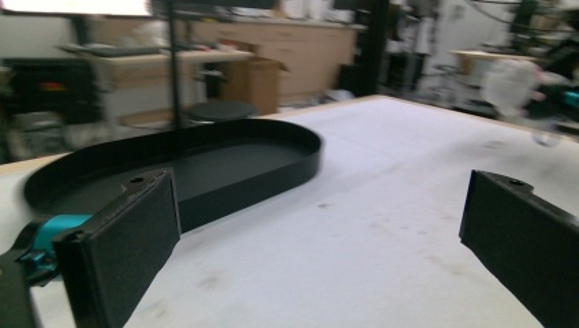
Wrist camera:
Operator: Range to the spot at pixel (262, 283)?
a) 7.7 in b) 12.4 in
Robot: a)
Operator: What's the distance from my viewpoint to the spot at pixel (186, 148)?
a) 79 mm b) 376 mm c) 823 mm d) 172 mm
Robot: b)
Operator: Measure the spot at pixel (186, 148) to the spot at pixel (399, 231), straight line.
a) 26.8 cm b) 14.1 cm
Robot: a)
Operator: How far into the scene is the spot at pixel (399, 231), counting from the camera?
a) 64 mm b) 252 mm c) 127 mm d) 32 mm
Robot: b)
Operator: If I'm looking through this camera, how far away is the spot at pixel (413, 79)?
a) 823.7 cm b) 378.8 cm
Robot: b)
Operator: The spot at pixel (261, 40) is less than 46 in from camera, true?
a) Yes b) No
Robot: b)
